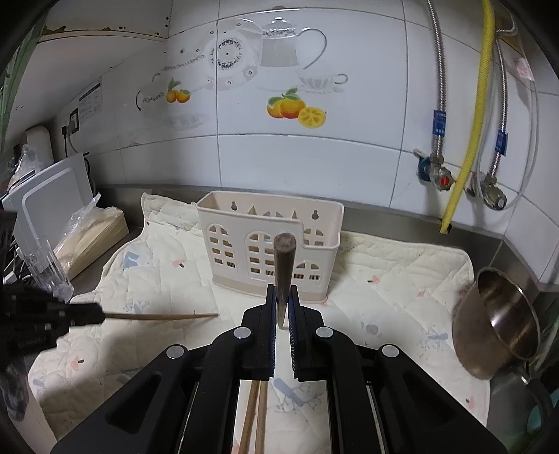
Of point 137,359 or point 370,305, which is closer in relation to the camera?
point 137,359

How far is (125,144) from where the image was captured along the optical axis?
0.421m

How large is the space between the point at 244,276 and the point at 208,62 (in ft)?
1.289

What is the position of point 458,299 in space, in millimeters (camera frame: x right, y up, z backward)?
(345, -119, -294)

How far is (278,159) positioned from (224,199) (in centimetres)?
12.4

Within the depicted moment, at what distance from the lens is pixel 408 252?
1.133ft

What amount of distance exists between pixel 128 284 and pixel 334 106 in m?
0.479

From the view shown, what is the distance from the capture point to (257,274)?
1.001 ft

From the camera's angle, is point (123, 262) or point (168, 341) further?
point (123, 262)

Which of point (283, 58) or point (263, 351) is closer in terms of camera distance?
point (263, 351)

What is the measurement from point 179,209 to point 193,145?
5.37 inches

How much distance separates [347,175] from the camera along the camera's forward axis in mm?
348

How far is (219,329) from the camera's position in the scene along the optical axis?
0.902 feet

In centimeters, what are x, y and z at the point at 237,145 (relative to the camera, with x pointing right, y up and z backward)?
(-7.7, 17.1, -36.8)

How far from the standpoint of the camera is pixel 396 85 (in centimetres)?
23.9

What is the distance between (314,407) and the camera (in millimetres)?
183

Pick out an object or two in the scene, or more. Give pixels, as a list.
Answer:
- utensil holder (269, 251)

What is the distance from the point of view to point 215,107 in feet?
1.101
